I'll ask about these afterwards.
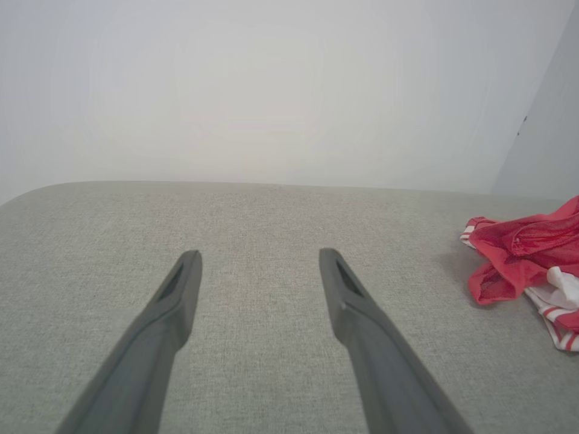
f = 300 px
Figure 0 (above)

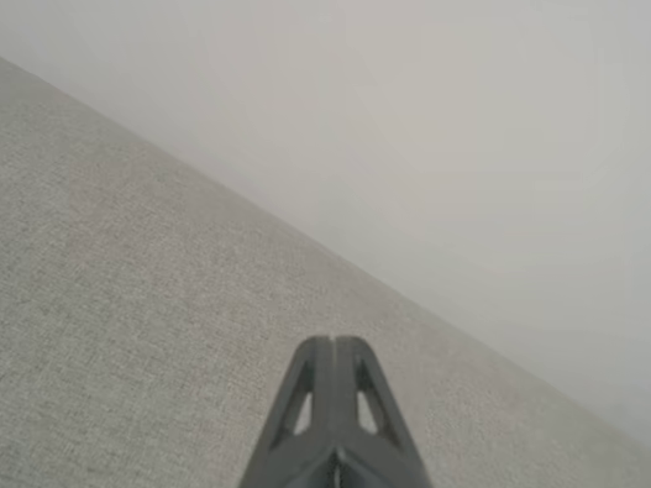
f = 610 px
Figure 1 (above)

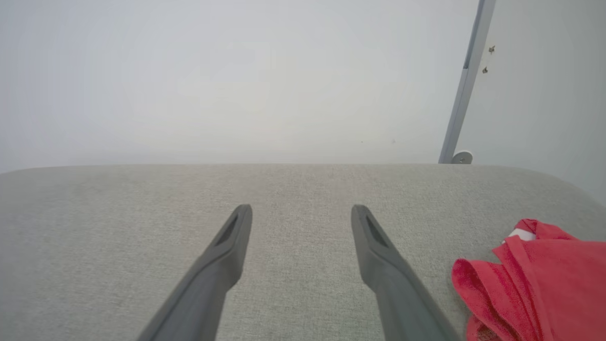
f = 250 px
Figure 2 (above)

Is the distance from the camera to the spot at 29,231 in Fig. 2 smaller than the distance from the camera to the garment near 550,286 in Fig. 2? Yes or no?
no
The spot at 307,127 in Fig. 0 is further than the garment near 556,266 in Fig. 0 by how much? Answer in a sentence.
Measured from the camera, the spot at 307,127 in Fig. 0 sits behind the garment near 556,266 in Fig. 0 by 358 millimeters.
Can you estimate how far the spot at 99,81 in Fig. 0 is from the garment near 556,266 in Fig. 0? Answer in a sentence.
Between the garment near 556,266 in Fig. 0 and the spot at 99,81 in Fig. 0, the distance is 745 millimeters.
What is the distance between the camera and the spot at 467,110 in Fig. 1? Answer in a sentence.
From where the picture was taken, the spot at 467,110 in Fig. 1 is about 639 millimeters away.
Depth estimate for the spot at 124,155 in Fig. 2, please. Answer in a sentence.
The estimated depth of the spot at 124,155 in Fig. 2 from the camera is 641 millimeters.
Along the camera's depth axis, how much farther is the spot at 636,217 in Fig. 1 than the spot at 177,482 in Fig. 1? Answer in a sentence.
The extra depth of the spot at 636,217 in Fig. 1 over the spot at 177,482 in Fig. 1 is 449 millimeters.
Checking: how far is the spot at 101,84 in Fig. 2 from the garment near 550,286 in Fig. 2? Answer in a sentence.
Taking depth into account, the spot at 101,84 in Fig. 2 and the garment near 550,286 in Fig. 2 are 774 millimeters apart.
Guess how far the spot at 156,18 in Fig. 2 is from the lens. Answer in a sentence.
As far as I can tell, the spot at 156,18 in Fig. 2 is 473 millimeters from the camera.
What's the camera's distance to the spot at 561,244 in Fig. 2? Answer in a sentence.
The image puts the spot at 561,244 in Fig. 2 at a depth of 182 millimeters.
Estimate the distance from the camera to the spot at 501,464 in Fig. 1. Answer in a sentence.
From where the picture was taken, the spot at 501,464 in Fig. 1 is about 361 millimeters away.
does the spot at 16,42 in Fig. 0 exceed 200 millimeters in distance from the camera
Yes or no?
yes
